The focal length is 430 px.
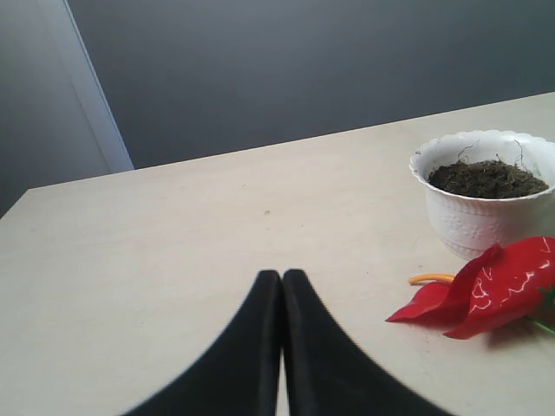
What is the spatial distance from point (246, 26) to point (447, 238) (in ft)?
2.26

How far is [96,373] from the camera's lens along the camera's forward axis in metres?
0.37

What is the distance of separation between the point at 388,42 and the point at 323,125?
237 millimetres

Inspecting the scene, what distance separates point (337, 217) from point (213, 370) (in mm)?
448

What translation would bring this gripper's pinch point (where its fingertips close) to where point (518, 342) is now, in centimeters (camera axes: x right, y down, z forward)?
(17.9, 8.3, 20.1)

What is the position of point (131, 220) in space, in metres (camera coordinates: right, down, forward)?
(-0.198, 0.044, 0.587)

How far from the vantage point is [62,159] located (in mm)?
1048

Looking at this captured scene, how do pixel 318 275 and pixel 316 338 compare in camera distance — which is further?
pixel 318 275

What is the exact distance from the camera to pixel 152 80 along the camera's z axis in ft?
3.23

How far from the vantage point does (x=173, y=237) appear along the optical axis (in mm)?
533

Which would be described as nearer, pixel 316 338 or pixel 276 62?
pixel 316 338

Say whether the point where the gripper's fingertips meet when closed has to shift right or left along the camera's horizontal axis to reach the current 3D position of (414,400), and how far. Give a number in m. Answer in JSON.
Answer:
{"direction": "right", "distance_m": 0.018}

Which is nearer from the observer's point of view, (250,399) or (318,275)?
(250,399)

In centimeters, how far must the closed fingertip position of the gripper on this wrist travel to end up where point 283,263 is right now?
33.4

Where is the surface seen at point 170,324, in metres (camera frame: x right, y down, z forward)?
(-0.099, 0.127, 0.403)

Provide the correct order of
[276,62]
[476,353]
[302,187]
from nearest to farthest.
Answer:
[476,353], [302,187], [276,62]

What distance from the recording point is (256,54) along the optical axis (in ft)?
3.15

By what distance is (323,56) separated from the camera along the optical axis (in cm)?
97.1

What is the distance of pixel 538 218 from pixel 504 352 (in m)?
0.12

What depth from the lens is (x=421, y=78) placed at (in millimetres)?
1015

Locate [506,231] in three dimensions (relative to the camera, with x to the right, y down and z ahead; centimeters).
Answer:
(19.9, 3.7, 37.1)

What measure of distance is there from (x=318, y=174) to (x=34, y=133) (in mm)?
757

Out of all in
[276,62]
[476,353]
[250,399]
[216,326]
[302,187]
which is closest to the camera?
[250,399]

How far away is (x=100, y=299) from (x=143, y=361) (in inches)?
4.53

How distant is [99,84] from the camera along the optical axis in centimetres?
98.6

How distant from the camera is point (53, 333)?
0.42m

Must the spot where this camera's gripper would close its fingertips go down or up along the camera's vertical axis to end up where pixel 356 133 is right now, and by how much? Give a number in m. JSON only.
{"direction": "up", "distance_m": 0.125}
